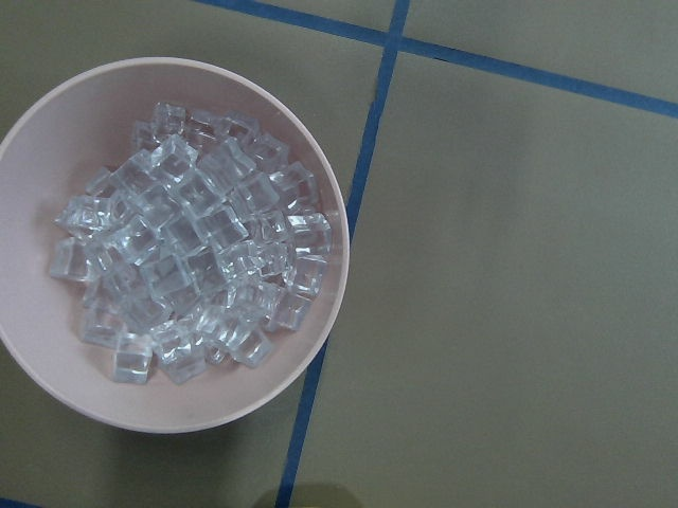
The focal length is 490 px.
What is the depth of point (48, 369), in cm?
27.3
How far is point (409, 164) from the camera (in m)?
0.354
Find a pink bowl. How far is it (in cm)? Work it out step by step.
Pixel: (76, 129)
Edge pixels: (174, 58), (174, 432)
Span in pixels = 432 − 58 = 374 px
Actual span ≈ 20.0 cm
Distance = focal length × actual span ÷ span in pixels = 490 × 20.0 ÷ 374 = 26.2 cm
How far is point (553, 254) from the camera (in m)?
0.358
